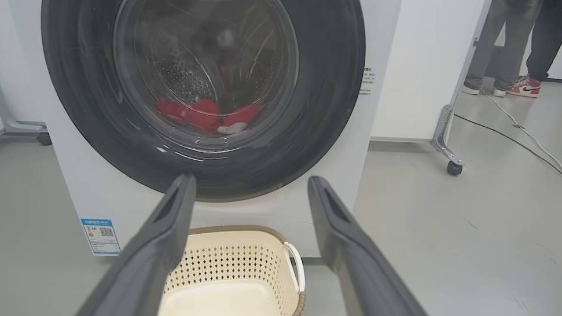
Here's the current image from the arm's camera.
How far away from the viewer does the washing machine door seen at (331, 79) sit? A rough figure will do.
approx. 44 cm
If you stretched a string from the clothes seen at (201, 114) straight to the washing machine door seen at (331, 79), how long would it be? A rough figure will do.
approx. 26 cm
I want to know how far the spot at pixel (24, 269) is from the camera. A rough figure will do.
approx. 59 cm
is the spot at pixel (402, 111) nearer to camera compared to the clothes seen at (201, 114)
no
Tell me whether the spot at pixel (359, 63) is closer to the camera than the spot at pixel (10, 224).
yes
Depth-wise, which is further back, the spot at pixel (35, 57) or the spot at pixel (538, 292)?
the spot at pixel (538, 292)
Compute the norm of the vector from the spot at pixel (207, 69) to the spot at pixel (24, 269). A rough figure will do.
approx. 63 cm
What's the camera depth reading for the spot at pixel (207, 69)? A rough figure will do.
approx. 51 cm
